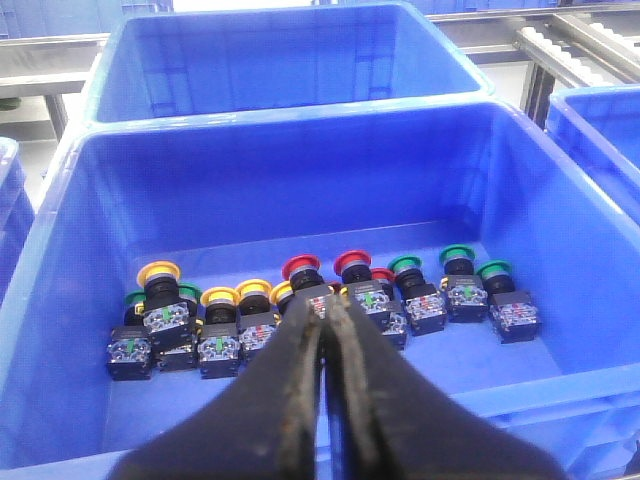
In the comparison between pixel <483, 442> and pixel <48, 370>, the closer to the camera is pixel <483, 442>.
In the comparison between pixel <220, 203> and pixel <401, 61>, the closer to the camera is pixel <220, 203>.
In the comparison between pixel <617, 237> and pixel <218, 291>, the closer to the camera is pixel <617, 237>.
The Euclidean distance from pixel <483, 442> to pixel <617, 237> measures 36 cm.
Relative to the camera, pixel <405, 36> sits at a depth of 73 cm.
